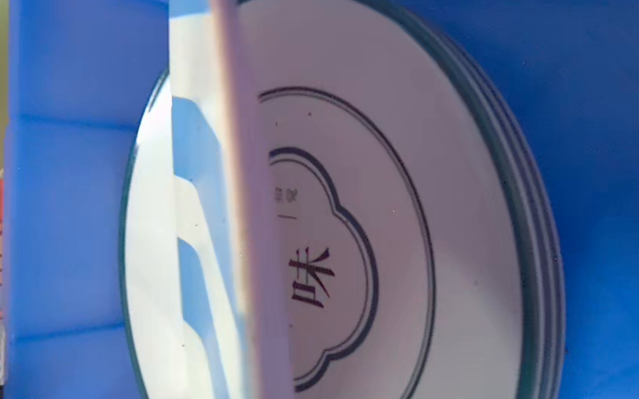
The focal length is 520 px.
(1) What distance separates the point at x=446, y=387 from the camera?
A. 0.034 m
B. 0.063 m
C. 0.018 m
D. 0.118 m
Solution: D. 0.118 m
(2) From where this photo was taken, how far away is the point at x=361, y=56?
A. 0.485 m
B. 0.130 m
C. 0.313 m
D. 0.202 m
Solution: B. 0.130 m
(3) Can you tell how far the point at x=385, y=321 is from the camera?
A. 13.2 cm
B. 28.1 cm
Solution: A. 13.2 cm
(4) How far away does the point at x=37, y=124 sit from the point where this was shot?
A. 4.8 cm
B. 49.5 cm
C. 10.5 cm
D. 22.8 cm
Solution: D. 22.8 cm
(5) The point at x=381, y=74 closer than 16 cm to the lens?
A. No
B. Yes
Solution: B. Yes
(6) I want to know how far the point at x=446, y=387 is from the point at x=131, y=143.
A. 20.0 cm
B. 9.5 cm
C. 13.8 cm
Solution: A. 20.0 cm
